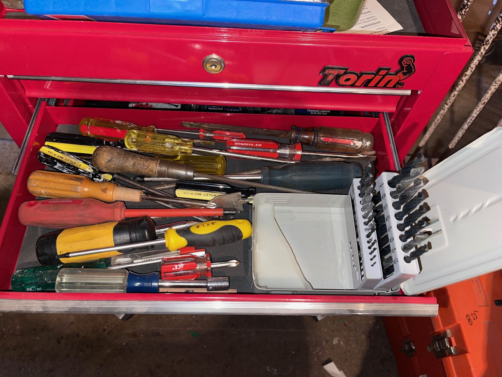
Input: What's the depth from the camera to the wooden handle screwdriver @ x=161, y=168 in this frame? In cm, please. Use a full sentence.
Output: From where the picture was taken, the wooden handle screwdriver @ x=161, y=168 is about 54.2 cm away.
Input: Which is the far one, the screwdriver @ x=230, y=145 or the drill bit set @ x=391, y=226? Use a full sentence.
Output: In terms of distance to the camera, between the screwdriver @ x=230, y=145 and the drill bit set @ x=391, y=226 the larger belongs to the screwdriver.
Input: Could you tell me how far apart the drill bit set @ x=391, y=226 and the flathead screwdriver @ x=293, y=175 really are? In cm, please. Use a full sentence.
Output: Going straight from the drill bit set @ x=391, y=226 to the flathead screwdriver @ x=293, y=175 covers 12.5 cm.
